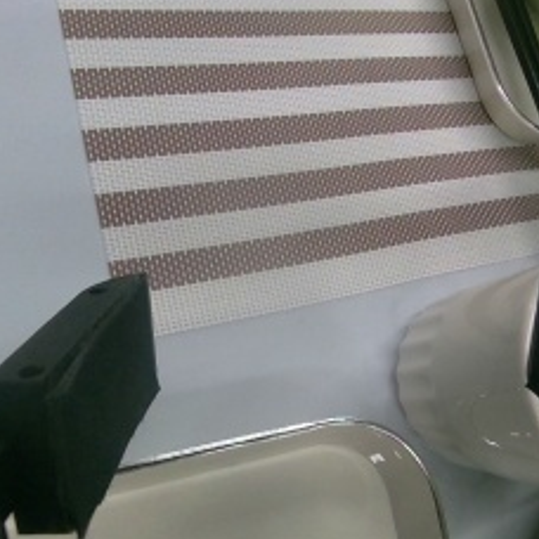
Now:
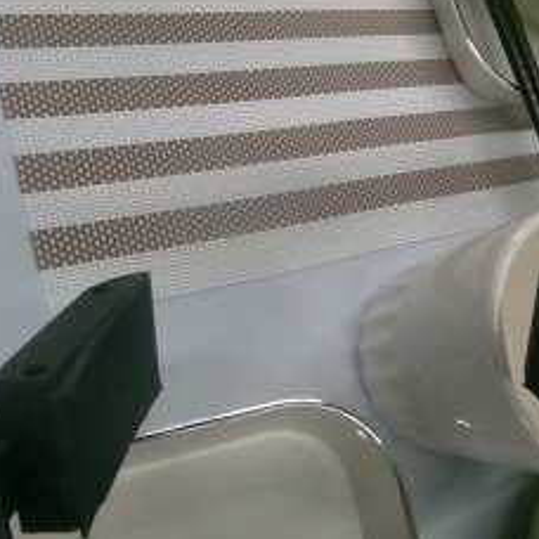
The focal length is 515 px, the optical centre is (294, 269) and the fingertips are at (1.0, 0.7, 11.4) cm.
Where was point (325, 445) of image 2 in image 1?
[364, 459]
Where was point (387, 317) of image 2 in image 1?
[424, 344]
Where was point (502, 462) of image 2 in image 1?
[527, 479]
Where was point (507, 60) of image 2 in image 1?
[535, 106]
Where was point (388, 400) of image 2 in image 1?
[423, 420]
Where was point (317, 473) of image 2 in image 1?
[357, 486]
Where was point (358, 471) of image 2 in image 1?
[394, 483]
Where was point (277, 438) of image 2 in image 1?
[320, 452]
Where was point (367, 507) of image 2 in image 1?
[403, 516]
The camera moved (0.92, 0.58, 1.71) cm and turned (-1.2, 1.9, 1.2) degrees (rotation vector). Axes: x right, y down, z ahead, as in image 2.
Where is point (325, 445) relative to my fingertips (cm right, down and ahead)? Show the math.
In image 1: (364, 459)
Lens distortion: small
Without the rotation = (364, 459) rotated by (1.2, -1.9, -1.2) degrees = (350, 445)
Shift in x = 350 − 325 = 25 px
Pixels from centre = 350 − 294 = 56 px
Depth = (focal length × move right − pixels from centre × move ahead) ÷ shift = (515 × 0.92 − 56 × 1.71) ÷ 25 = (473.8 − 95.76) ÷ 25 = 378.04 ÷ 25 = 15.1 cm
Right of the camera = (x − centre x) × depth ÷ focal length = (325 − 294) × 15.1 ÷ 515 = 0.9 cm
Down from the camera = (y − centre y) × depth ÷ focal length = (445 − 269) × 15.1 ÷ 515 = 5.2 cm
From the fingertips = (right, down, depth) − fingertips = (0.9, 5.2, 15.1) − (1.0, 0.7, 11.4) = (-0.1, 4.5, 3.7) cm
Between the fingers? no
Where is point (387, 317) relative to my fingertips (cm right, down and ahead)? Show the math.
In image 1: (424, 344)
Lens distortion: small
Without the rotation = (424, 344) rotated by (1.2, -1.9, -1.2) degrees = (407, 330)
Shift in x = 407 − 387 = 20 px
Pixels from centre = 407 − 294 = 113 px
Depth = (focal length × move right − pixels from centre × move ahead) ÷ shift = (515 × 0.92 − 113 × 1.71) ÷ 20 = (473.8 − 193.23) ÷ 20 = 280.57 ÷ 20 = 14.0 cm
Right of the camera = (x − centre x) × depth ÷ focal length = (387 − 294) × 14.0 ÷ 515 = 2.5 cm
Down from the camera = (y − centre y) × depth ÷ focal length = (317 − 269) × 14.0 ÷ 515 = 1.3 cm
From the fingertips = (right, down, depth) − fingertips = (2.5, 1.3, 14.0) − (1.0, 0.7, 11.4) = (1.5, 0.6, 2.6) cm
Between the fingers? no
